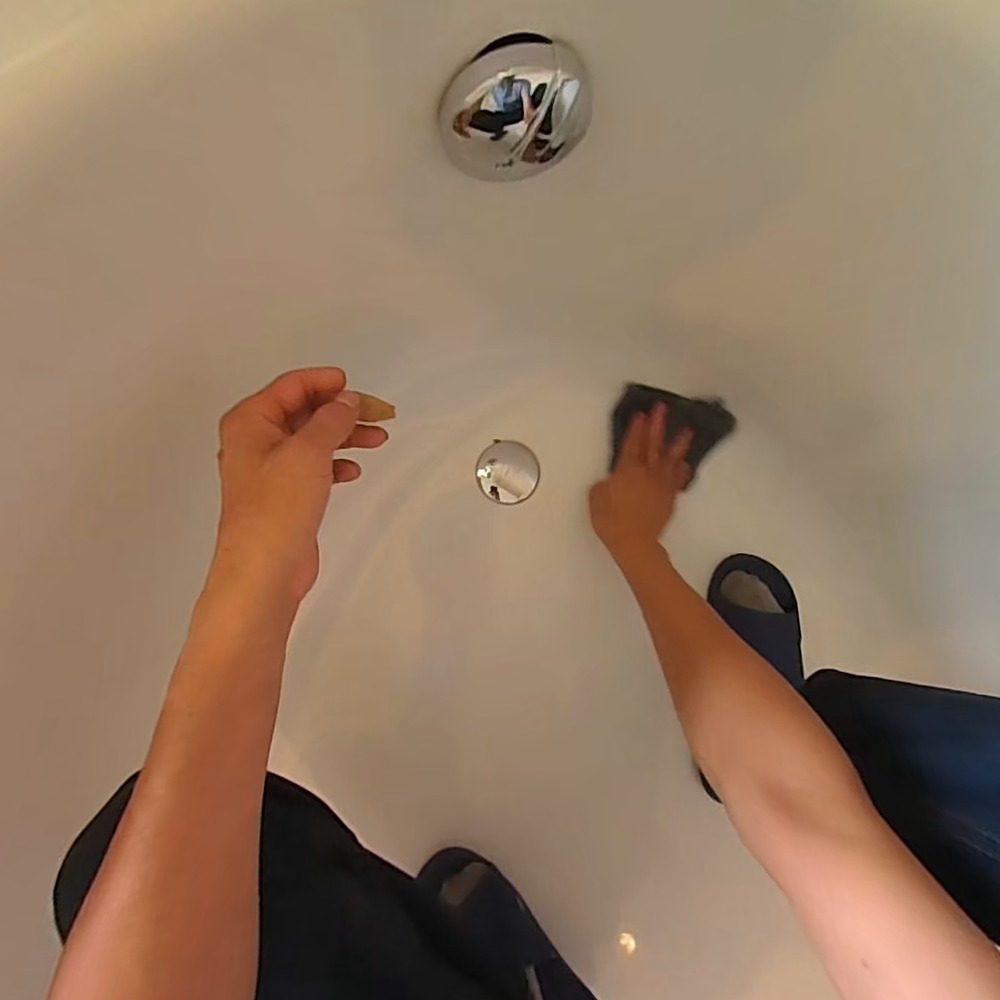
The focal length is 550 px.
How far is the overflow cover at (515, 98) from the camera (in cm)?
29.2
